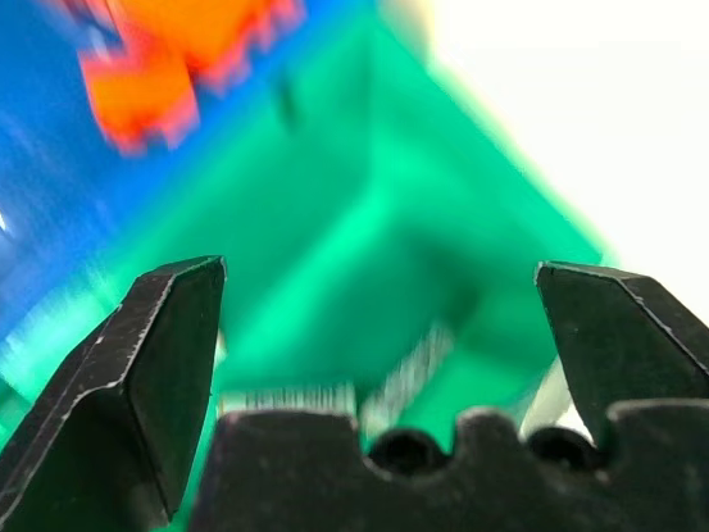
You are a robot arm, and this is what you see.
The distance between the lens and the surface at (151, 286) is seven centimetres.
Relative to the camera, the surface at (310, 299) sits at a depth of twenty-one centimetres.
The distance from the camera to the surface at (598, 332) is eight centimetres.
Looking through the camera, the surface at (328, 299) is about twenty-one centimetres away.
